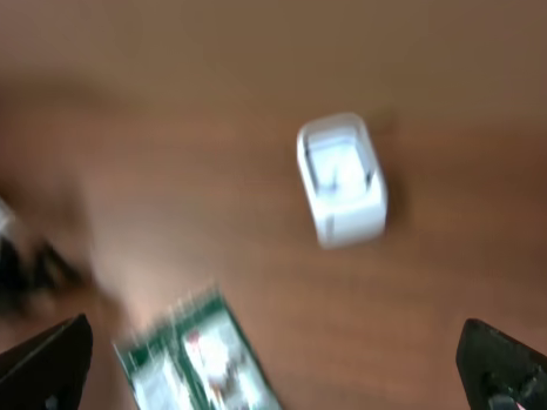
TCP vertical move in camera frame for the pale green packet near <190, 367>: down
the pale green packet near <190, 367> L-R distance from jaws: left: 9.7 cm
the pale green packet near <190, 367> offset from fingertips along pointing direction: 23.9 cm
